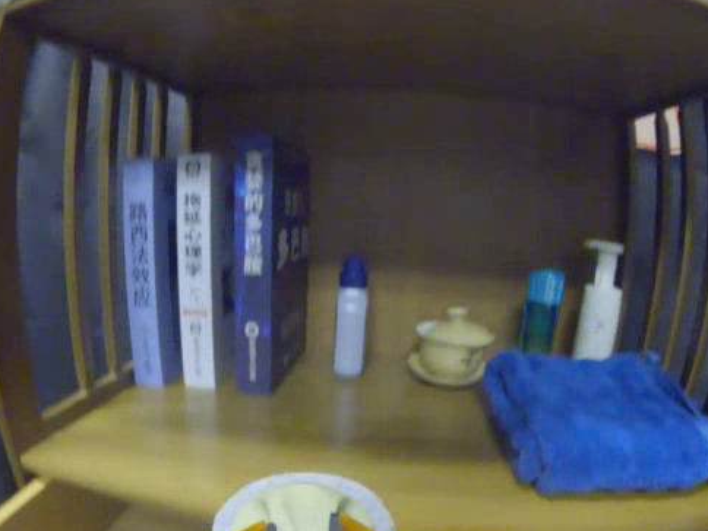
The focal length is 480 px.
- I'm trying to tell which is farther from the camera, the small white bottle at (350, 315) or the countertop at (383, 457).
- It's the small white bottle.
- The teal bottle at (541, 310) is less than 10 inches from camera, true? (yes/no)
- No
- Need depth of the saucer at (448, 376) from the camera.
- 18.5 inches.
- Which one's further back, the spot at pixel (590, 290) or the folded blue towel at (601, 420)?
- The spot at pixel (590, 290) is the farther one.
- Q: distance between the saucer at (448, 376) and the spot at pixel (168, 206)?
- Looks like 13.2 inches.
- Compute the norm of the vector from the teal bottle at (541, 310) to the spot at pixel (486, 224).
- They're about 6.0 inches apart.
